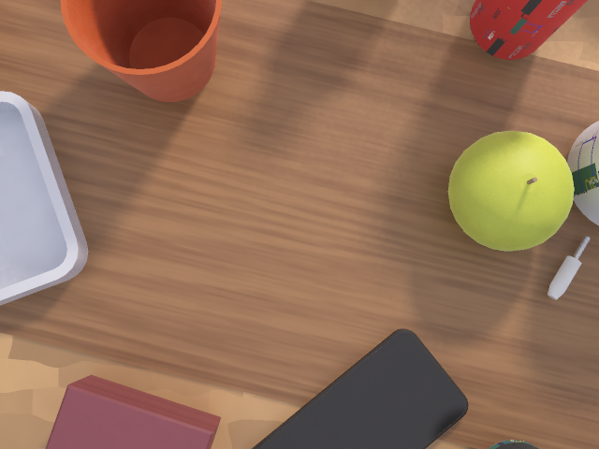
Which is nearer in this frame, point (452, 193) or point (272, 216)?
point (452, 193)

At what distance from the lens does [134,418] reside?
397 millimetres

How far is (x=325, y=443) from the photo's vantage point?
17.32 inches

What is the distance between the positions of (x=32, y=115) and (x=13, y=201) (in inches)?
2.29

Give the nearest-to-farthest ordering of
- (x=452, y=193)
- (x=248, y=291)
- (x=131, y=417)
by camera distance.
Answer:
(x=131, y=417), (x=452, y=193), (x=248, y=291)

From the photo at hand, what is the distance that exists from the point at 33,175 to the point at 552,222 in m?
0.326

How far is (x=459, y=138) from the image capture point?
470 millimetres

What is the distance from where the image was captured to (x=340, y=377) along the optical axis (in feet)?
1.463

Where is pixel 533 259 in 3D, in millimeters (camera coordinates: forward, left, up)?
(463, -155, -23)

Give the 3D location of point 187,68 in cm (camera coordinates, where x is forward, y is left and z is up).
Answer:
(38.7, 6.2, 8.6)

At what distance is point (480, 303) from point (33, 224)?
0.970 feet

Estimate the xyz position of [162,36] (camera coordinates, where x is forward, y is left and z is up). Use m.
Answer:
(0.467, 0.091, 0.126)

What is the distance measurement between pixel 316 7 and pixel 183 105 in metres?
0.112

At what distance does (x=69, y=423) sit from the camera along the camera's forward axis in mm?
396

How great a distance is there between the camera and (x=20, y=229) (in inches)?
17.85

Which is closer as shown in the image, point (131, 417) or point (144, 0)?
point (131, 417)

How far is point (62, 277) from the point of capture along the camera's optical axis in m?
0.434

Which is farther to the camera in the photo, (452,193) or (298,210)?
(298,210)

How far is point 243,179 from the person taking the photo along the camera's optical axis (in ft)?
1.520

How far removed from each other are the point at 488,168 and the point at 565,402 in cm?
16.8

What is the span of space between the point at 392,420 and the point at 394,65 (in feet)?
0.764

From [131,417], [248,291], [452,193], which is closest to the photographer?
[131,417]

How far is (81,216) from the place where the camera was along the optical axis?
0.458 metres
